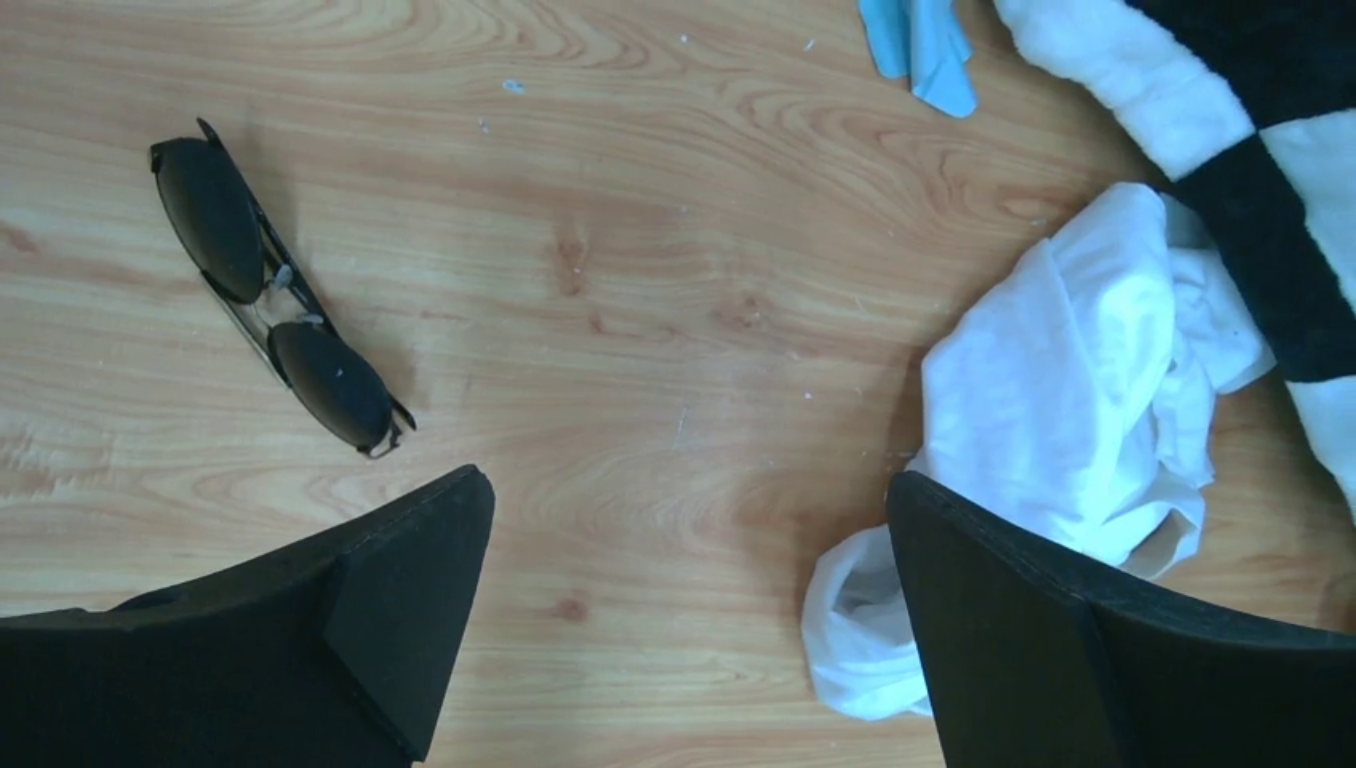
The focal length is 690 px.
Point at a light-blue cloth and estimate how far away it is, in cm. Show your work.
Location: (915, 36)
Opposite edges: (873, 58), (968, 58)
Size in the image = 968 − 873 = 95 px
Real size ≈ 5.0 cm
Distance = focal length × real size ÷ size in the image = 690 × 5.0 ÷ 95 = 36.3 cm
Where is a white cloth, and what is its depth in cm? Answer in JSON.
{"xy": [1075, 375], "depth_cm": 32.5}
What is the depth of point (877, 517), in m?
0.384
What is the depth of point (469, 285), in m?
0.309
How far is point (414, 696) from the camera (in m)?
0.110
